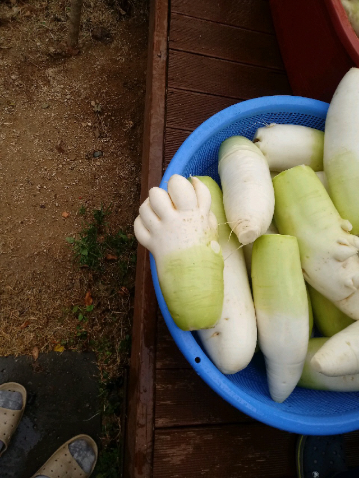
What's the camera's distance to the white daikon radish @ x=235, y=300? Round it. 63 cm
What's the camera's distance to the radish shaped like toes @ x=184, y=250? Round it. 57 cm
What's the camera's distance to the point at x=216, y=5? Round it. 92 cm
What's the camera's distance to the point at x=81, y=237? Round it. 92 cm
What's the camera's distance to the point at x=116, y=349? Round it. 87 cm
What's the camera's distance to the point at x=74, y=277? Round it. 90 cm
